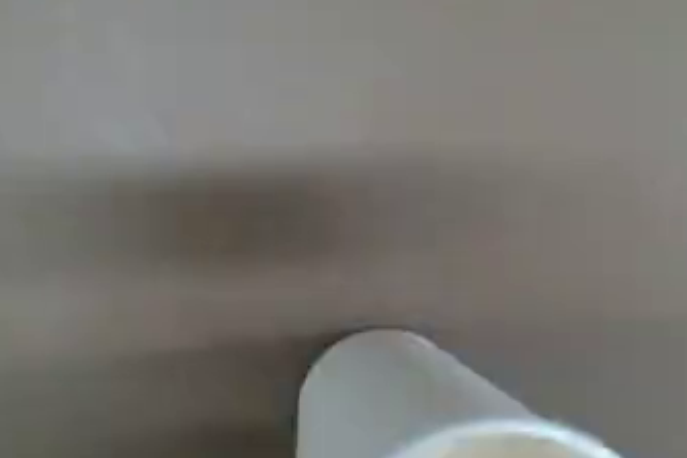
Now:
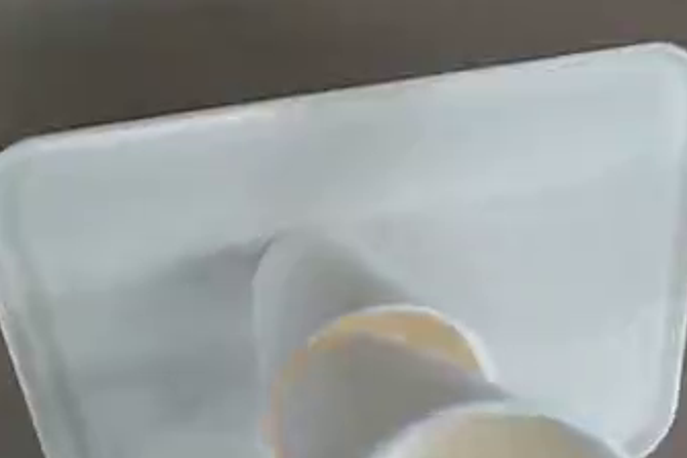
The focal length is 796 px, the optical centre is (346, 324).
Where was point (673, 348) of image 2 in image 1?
out of view
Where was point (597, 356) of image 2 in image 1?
out of view
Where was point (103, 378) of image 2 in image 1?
out of view
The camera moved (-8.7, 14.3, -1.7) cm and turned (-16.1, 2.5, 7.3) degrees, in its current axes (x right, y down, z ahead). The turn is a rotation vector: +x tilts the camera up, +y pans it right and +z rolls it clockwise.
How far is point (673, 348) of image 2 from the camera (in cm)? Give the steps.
Match in image 1: out of view, so can't triangulate
Depth ≈ 39.7 cm
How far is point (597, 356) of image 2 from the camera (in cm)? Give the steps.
Match in image 1: out of view, so can't triangulate
Depth ≈ 38.9 cm
